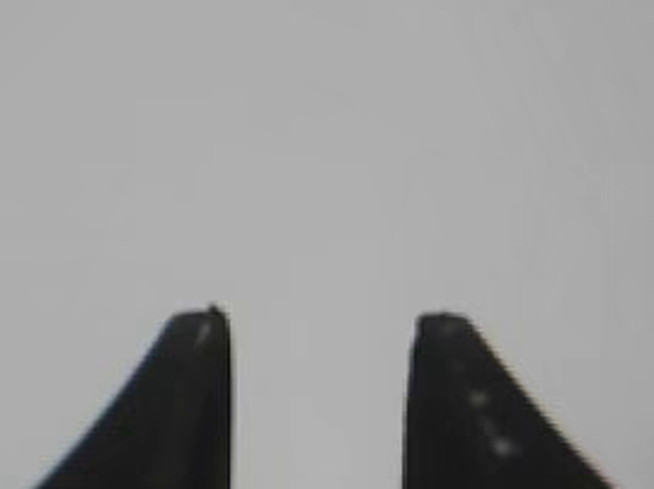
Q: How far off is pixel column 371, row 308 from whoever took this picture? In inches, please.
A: 14.1
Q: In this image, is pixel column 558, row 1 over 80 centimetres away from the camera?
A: no
